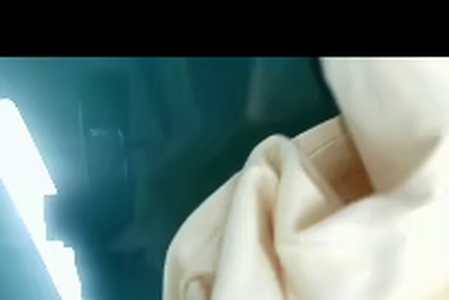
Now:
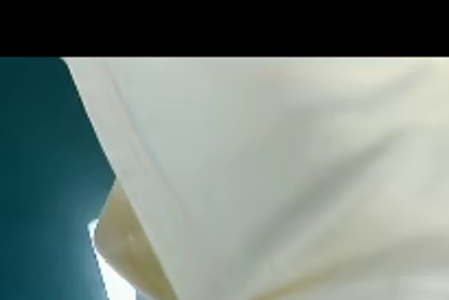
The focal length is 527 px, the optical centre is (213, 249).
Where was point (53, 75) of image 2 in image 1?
out of view
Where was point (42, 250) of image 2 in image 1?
out of view
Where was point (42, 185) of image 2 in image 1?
out of view
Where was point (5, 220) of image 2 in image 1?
out of view
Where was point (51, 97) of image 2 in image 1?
out of view
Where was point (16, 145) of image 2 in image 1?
out of view
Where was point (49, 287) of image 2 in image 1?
out of view
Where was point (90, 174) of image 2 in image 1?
out of view
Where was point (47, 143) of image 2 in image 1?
out of view
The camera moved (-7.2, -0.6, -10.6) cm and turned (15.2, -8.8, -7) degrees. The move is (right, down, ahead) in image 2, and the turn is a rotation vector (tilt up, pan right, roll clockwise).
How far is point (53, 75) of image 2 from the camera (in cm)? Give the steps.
In image 1: out of view, so can't triangulate
Estimated depth ≈ 35.2 cm
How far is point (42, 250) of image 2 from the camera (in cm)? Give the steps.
In image 1: out of view, so can't triangulate
Estimated depth ≈ 35.5 cm
